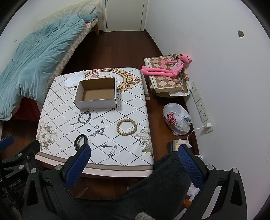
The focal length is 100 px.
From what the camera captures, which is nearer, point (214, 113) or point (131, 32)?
point (214, 113)

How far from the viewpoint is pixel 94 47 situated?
1410 mm

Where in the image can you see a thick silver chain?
[84, 118]

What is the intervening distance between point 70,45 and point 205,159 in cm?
153.7

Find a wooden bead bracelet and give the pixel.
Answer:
(126, 127)

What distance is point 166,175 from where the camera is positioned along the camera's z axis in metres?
0.30

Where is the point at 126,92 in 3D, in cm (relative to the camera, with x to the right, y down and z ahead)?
(-3.5, -10.4, 48.2)

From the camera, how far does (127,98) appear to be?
1.544ft

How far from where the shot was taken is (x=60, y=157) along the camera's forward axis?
326 mm

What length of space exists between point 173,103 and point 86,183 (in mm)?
1012

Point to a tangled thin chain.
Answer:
(98,131)

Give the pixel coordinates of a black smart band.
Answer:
(80, 141)

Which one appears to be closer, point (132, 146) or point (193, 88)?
point (132, 146)

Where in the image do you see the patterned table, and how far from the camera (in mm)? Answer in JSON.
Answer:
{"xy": [131, 105], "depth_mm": 455}

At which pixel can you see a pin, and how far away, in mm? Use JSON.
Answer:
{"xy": [104, 146], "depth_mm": 369}

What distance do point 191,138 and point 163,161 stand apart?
1.905ft

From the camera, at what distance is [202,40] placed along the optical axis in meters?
0.50

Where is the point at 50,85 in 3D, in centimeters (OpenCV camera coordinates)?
(-55.6, -19.7, 51.0)

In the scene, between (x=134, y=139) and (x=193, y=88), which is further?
(x=193, y=88)

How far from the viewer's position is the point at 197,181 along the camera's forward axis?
61mm

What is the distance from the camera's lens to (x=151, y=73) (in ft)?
2.82

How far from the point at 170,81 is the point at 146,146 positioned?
0.67m

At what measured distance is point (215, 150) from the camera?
20.90 inches
